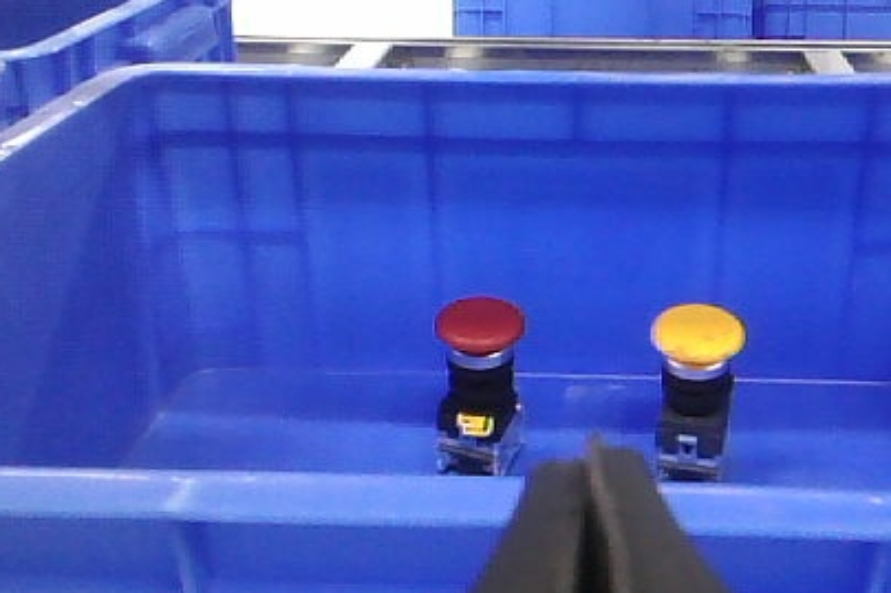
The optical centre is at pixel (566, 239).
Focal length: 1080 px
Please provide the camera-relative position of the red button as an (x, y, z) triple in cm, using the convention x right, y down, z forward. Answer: (-4.0, 3.7, 46.2)
